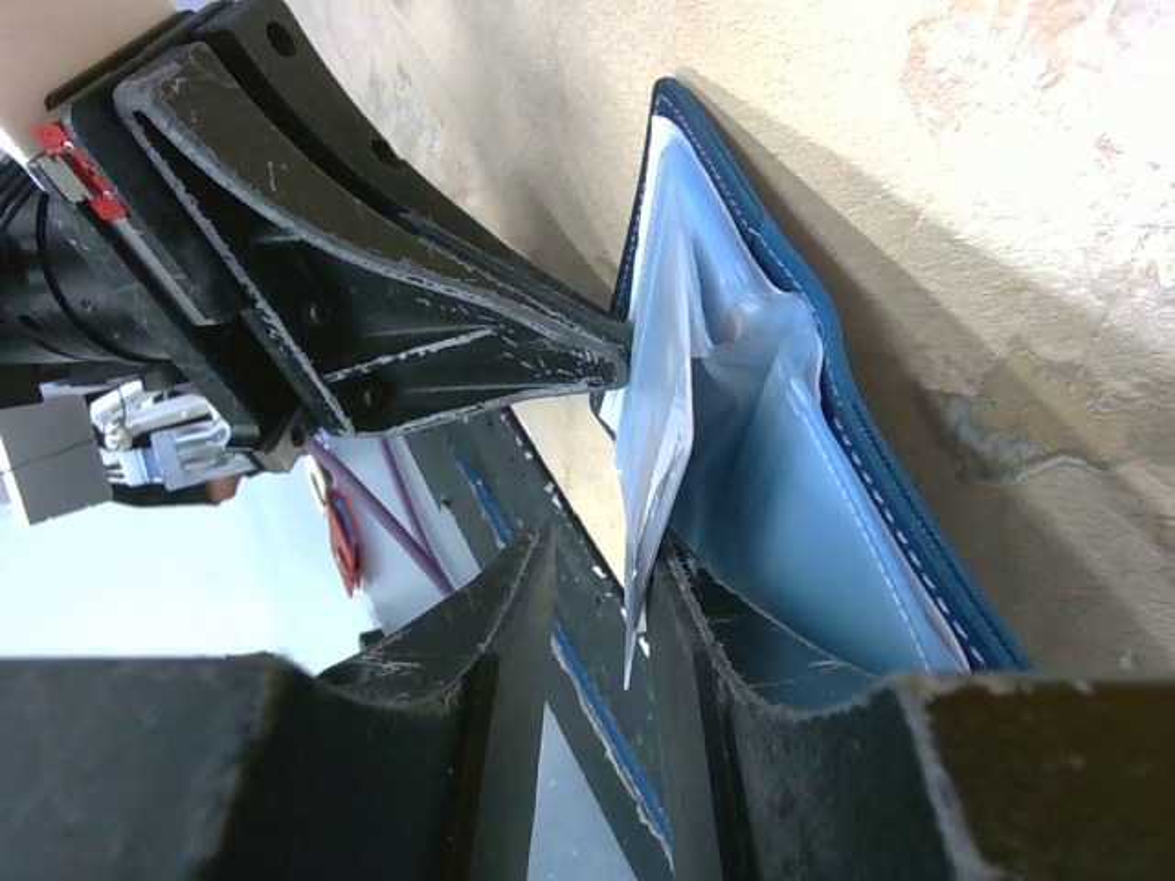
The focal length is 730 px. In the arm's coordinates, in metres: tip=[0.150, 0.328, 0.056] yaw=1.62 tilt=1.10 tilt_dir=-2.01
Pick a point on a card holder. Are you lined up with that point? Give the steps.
Card holder: pixel (753, 454)
Spot straight below the gripper: (759, 488)
Offset right in the image: about 0.016 m
Offset up in the image: about 0.020 m
Image right, in the arm's axes = (cos(yaw), sin(yaw)) = (cos(1.62), sin(1.62)) = (-0.049, 0.999)
Image up, in the arm's axes = (-sin(yaw), cos(yaw)) = (-0.999, -0.049)
Move = offset right * image right + offset up * image up = 0.016 * (-0.049, 0.999) + 0.020 * (-0.999, -0.049) = (-0.021, 0.015) m
Goal = tip + move = (0.150, 0.328) + (-0.021, 0.015) = (0.129, 0.343) m
Distance to move = sqrt((-0.021)^2 + 0.015^2) = 0.026 m
Lined up (within 0.02 m)? 0.026 >= 0.02, so no
